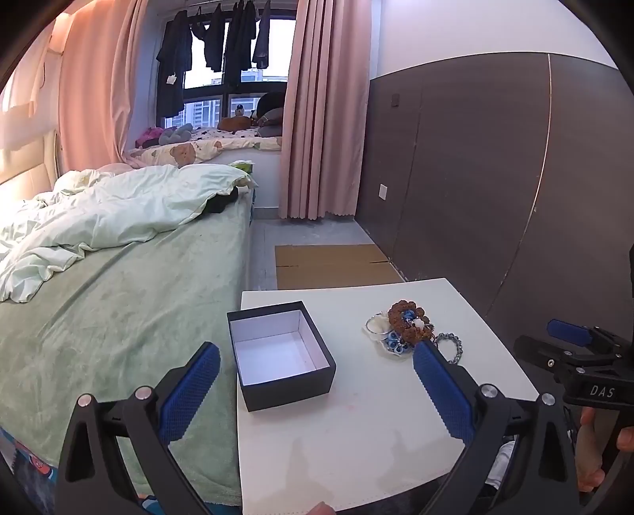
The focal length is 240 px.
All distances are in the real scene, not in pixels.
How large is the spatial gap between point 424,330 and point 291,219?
1.73 meters

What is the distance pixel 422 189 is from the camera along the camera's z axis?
110.3 centimetres

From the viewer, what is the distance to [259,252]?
1486mm

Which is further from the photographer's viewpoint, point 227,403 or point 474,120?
point 474,120

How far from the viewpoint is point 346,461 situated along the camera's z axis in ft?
0.67

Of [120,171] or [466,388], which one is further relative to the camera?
[120,171]

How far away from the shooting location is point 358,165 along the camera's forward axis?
5.617 feet

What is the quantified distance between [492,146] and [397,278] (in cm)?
88.2

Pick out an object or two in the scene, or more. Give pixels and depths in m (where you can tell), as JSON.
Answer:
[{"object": "grey bead bracelet", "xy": [452, 346]}, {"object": "dark panelled wall", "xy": [495, 178], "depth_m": 0.649}, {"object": "small white table", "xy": [356, 435], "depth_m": 0.232}]

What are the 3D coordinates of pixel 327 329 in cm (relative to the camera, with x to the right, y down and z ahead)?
(1.7, 9.2, 38.0)

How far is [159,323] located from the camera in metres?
0.34

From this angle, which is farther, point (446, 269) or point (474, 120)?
point (446, 269)

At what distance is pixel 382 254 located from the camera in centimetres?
155.4

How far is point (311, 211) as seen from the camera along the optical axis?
1.80m

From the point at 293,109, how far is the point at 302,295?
57.99 inches

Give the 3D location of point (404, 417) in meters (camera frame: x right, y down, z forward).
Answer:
(0.109, 0.182, 0.251)

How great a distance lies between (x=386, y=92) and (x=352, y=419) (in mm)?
1744

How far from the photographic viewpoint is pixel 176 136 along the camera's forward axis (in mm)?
1630
